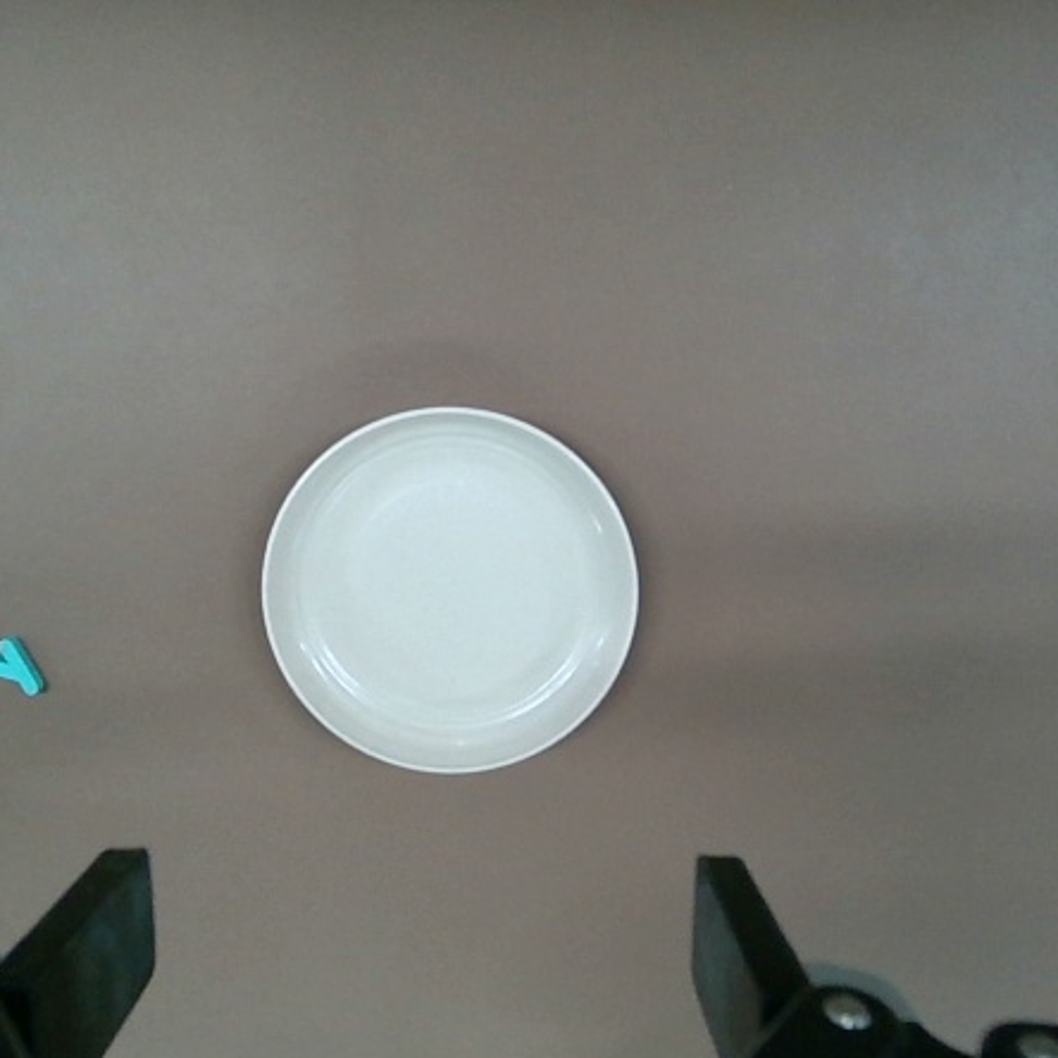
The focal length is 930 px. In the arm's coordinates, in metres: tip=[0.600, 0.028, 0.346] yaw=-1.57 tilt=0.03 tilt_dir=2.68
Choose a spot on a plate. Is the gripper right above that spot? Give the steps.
Plate: pixel (451, 582)
Spot straight below the gripper: (475, 557)
Error right in the image ~ -0.013 m
Error up in the image ~ -0.014 m
Image right, in the arm's axes = (cos(yaw), sin(yaw)) = (cos(-1.57), sin(-1.57)) = (0.001, -1.000)
Image up, in the arm's axes = (-sin(yaw), cos(yaw)) = (1.000, 0.001)
Move = error right * image right + error up * image up = -0.013 * (0.001, -1.000) + (-0.014) * (1.000, 0.001) = (-0.014, 0.013) m
New position = tip + move = (0.600, 0.028) + (-0.014, 0.013) = (0.586, 0.041) m
Distance to move = sqrt((-0.014)**2 + 0.013**2) = 0.019 m
Lined up (within 0.02 m)? 0.019 < 0.02, so yes
